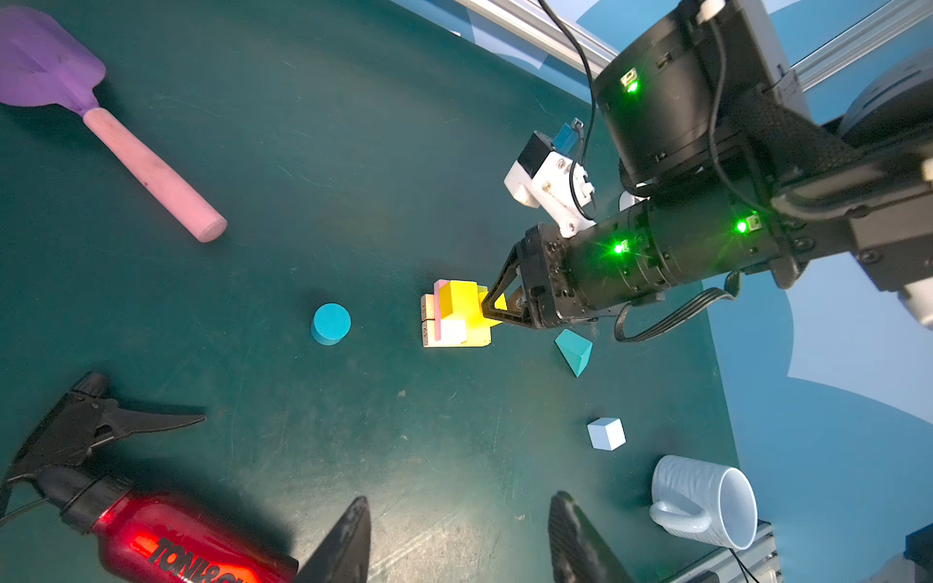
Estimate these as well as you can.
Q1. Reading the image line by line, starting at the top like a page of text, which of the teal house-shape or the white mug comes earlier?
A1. the teal house-shape

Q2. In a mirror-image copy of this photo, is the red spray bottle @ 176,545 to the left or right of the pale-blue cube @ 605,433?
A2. right

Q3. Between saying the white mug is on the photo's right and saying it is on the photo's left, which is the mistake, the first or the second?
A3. the second

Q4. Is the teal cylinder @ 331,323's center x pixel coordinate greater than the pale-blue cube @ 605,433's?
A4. no

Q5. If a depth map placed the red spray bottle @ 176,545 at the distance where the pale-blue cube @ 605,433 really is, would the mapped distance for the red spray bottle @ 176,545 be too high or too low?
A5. too high

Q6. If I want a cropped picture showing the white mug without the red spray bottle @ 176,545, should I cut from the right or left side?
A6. left

